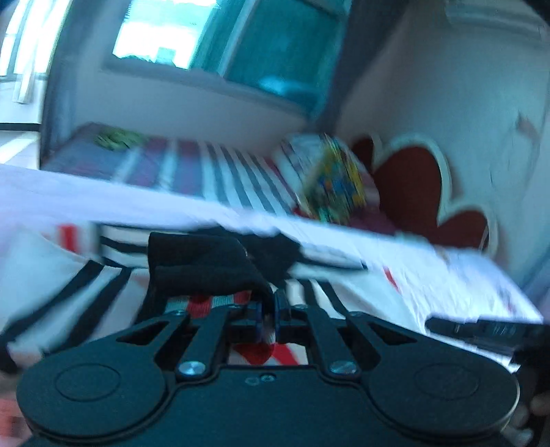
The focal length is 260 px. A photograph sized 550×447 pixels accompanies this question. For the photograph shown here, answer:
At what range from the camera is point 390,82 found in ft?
5.305

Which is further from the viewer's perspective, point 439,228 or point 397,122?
point 397,122

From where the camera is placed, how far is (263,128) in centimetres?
173.2

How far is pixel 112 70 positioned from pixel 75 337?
170.7 cm

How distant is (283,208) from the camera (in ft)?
3.989

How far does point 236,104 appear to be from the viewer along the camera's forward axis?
62.34 inches

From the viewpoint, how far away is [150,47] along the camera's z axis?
1243 millimetres

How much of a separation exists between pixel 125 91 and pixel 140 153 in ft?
1.771

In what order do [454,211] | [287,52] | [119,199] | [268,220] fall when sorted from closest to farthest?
[119,199] < [268,220] < [454,211] < [287,52]

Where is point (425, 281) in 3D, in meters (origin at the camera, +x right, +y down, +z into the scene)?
(0.347, 0.103, 0.479)

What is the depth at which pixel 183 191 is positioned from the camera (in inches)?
39.88

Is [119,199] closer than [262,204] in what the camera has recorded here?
Yes

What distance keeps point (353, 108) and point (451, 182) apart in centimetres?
99.4

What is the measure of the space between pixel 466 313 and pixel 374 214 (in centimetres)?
108.0

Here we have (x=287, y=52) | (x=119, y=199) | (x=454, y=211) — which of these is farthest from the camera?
(x=287, y=52)

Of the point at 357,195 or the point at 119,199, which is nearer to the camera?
the point at 119,199

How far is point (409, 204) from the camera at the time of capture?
4.578 ft

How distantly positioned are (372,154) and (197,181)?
1.299m

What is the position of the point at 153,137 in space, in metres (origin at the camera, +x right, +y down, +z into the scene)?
(-0.736, -0.624, 1.432)

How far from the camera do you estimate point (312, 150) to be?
1498 mm

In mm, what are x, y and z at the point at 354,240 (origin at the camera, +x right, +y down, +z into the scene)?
(183, 12, 515)

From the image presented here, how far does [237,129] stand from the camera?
5.505 feet

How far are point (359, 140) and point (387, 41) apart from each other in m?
0.938
